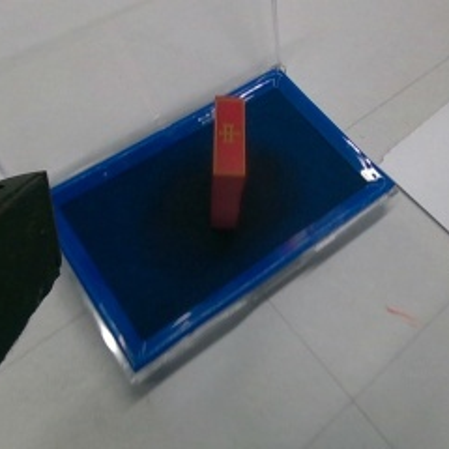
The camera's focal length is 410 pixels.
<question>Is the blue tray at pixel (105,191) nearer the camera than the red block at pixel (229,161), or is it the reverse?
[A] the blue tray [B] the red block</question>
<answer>[B] the red block</answer>
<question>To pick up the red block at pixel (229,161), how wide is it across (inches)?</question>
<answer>0.4 inches.</answer>
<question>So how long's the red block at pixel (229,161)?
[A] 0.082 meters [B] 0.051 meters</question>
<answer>[B] 0.051 meters</answer>
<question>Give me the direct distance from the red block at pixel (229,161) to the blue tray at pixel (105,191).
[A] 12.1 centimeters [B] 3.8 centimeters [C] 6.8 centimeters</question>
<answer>[C] 6.8 centimeters</answer>
